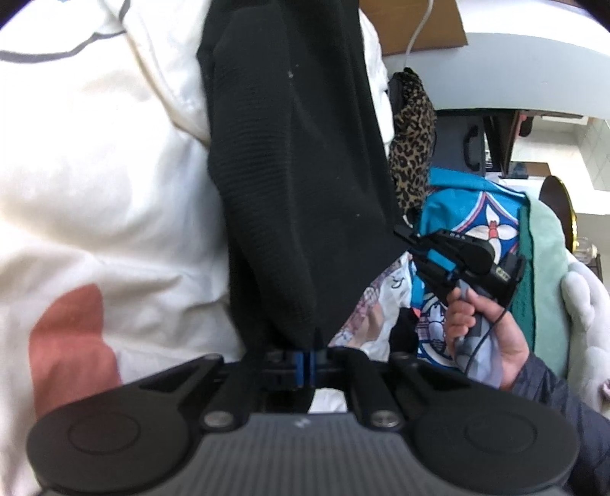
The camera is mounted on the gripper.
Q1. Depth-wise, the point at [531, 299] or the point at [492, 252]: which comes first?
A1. The point at [492, 252]

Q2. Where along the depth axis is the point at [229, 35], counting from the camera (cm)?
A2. 9.4cm

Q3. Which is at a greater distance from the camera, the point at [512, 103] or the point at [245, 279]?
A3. The point at [512, 103]

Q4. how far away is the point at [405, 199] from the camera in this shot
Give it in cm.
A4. 44.2cm

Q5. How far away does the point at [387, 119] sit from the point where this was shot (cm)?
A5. 41.0cm

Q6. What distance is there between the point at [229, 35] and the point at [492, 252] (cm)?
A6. 39.5cm

